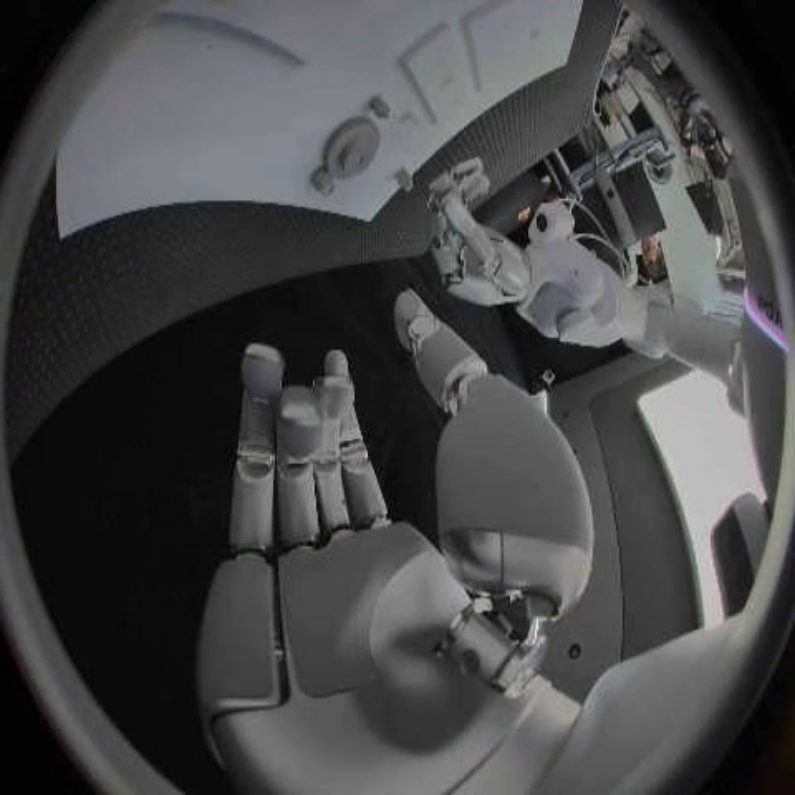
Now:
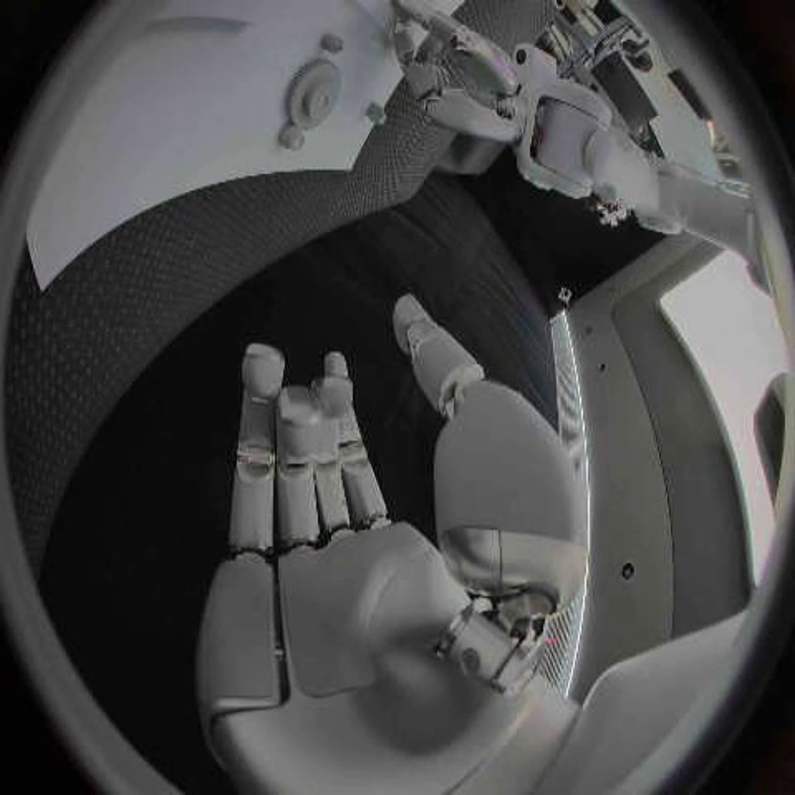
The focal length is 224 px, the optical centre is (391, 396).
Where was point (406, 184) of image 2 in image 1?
[417, 243]
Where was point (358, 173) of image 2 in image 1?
[375, 225]
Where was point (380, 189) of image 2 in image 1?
[391, 242]
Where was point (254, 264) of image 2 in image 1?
[262, 279]
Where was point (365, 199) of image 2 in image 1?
[376, 247]
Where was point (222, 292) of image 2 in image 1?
[227, 296]
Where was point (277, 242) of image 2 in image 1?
[287, 266]
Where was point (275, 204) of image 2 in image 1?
[294, 233]
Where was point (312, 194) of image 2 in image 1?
[329, 233]
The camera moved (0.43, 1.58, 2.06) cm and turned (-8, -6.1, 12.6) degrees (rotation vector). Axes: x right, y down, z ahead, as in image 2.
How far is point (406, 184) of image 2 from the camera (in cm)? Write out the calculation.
In image 1: (417, 243)
Lens distortion: too large to triangulate
Depth by eye ≈ 54.8 cm
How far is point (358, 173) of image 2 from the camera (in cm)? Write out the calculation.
In image 1: (375, 225)
Lens distortion: too large to triangulate
Depth by eye ≈ 31.8 cm
